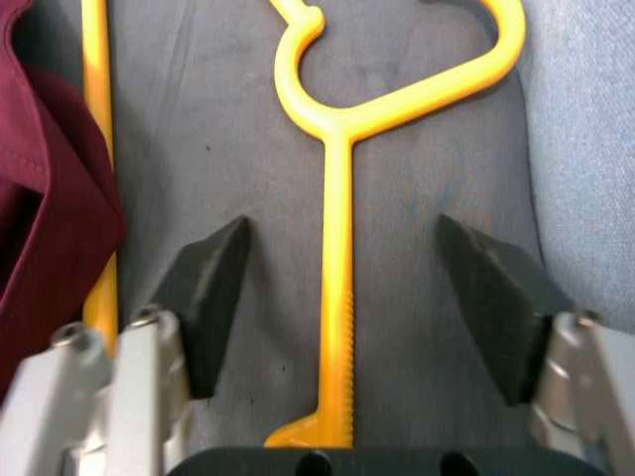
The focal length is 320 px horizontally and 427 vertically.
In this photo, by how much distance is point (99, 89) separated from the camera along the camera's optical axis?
154 millimetres

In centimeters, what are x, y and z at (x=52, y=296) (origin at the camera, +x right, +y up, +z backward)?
(-9.9, -1.6, -12.0)

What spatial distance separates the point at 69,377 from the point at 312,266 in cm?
9.0

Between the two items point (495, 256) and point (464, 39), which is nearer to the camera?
point (495, 256)

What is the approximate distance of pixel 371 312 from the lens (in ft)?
0.447

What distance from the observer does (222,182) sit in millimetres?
150

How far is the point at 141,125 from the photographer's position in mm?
157

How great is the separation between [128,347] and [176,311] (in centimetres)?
1.4

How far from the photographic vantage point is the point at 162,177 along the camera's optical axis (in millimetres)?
151

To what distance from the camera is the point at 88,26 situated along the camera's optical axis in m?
0.159

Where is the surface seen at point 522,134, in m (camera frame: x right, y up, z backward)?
(0.096, 0.037, -0.148)

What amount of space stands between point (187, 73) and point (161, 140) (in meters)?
0.029

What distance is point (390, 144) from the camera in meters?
0.149

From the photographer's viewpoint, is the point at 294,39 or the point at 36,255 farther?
the point at 294,39

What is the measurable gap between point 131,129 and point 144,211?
1.33 inches

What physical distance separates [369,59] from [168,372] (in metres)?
0.137

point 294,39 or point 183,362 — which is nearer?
point 183,362

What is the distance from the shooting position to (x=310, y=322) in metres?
0.137

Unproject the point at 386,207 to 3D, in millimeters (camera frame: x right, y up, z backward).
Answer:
(32, 11, -144)

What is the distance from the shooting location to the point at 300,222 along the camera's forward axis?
14.5 cm

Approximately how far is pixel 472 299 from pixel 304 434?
73mm
